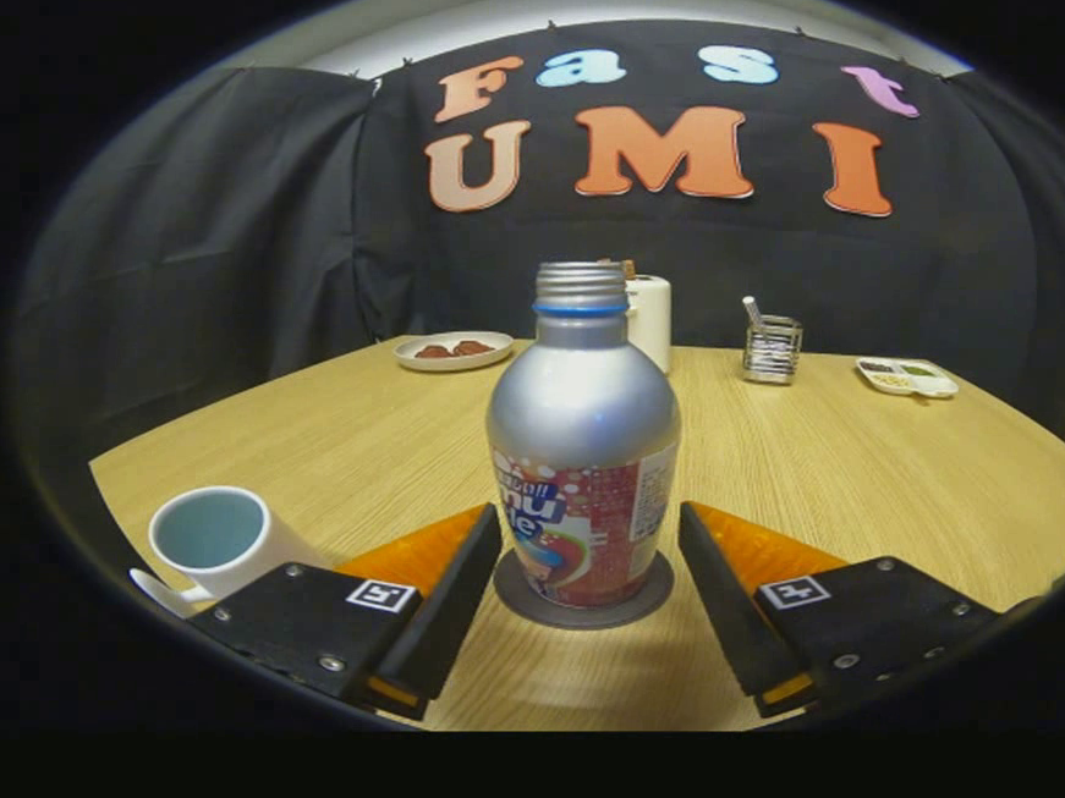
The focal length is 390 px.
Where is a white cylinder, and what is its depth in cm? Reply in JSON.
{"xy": [651, 322], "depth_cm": 53.9}
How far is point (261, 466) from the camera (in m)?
0.274
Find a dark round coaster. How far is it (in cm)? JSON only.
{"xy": [582, 610], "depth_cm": 15.4}
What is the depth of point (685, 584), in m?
0.177
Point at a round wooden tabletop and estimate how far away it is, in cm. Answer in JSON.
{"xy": [825, 469], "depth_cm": 27.7}
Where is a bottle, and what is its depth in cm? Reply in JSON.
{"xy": [582, 444], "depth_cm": 11.2}
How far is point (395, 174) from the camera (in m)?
0.918
